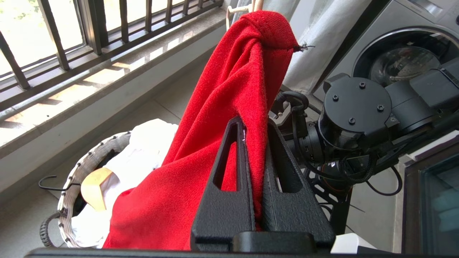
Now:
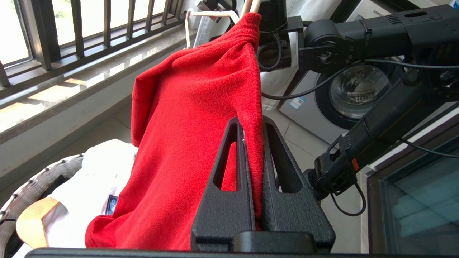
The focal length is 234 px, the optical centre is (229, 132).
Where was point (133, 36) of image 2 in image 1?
[171, 20]
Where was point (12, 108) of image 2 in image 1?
[71, 89]
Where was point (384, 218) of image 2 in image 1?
[421, 210]
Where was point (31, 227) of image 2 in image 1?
[92, 191]
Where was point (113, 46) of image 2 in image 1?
[154, 30]
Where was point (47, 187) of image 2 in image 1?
[101, 159]
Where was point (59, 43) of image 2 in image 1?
[107, 29]
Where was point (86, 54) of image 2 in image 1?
[130, 39]
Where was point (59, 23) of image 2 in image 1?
[108, 9]
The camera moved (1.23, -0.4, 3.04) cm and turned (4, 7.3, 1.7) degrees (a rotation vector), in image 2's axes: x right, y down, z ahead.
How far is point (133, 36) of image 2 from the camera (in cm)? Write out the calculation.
In image 1: (171, 20)
Lens distortion: small
With the camera's turn undone = (171, 20) rotated by (-4, -7.3, -1.7) degrees = (137, 38)
Disparity in x = 137 - 133 = 4 px, too small to triangulate
Estimated depth ≈ 109.7 cm
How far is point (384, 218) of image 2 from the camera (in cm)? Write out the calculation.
In image 1: (421, 210)
Lens distortion: small
With the camera's turn undone = (421, 210) rotated by (-4, -7.3, -1.7) degrees = (382, 216)
Disparity in x = 382 - 384 = -2 px, too small to triangulate
Estimated depth ≈ 138.0 cm
